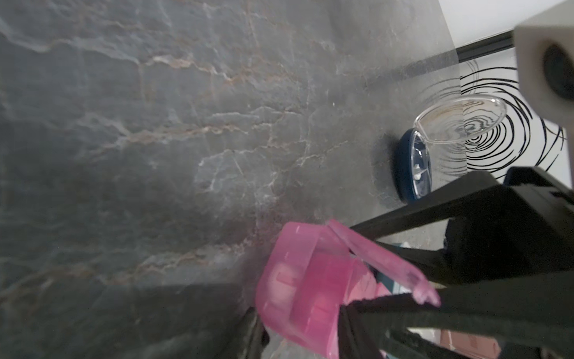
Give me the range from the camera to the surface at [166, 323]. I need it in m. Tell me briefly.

The distance between the lens and the surface at [166, 323] is 0.080 metres.

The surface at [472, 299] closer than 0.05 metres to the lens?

No

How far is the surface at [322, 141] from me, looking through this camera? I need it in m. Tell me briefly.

From the lens, the surface at [322, 141] is about 0.148 metres away.

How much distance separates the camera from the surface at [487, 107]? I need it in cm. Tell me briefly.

From the lens, the surface at [487, 107] is about 20.9 centimetres away.

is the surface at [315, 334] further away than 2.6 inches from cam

Yes

